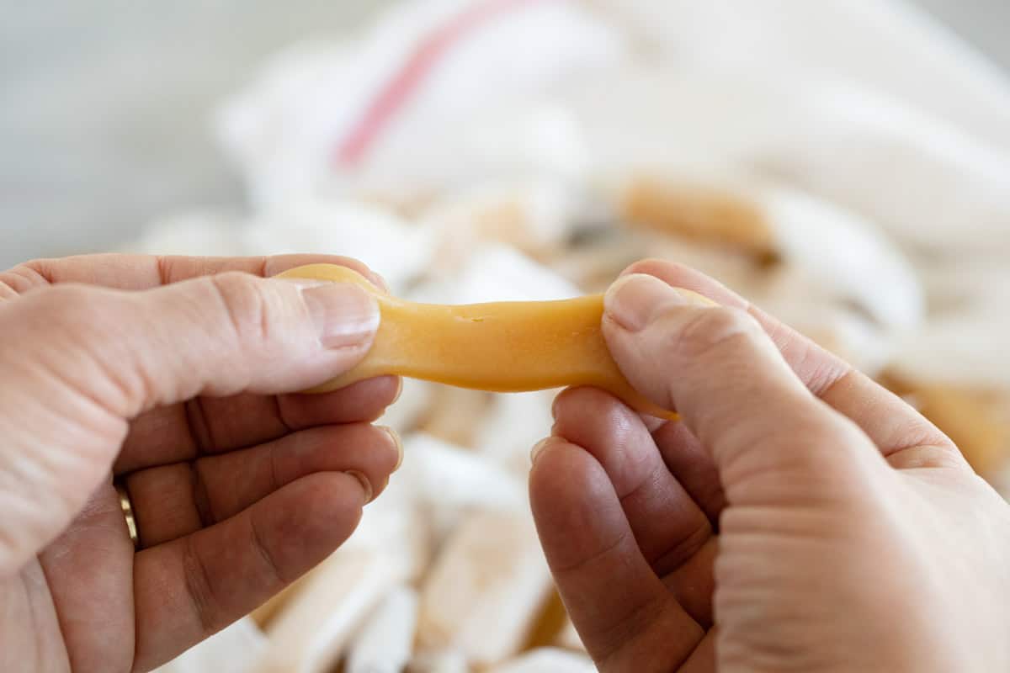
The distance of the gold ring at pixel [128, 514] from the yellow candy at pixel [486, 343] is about 7 cm.
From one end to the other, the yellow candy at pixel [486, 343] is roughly 7 cm.
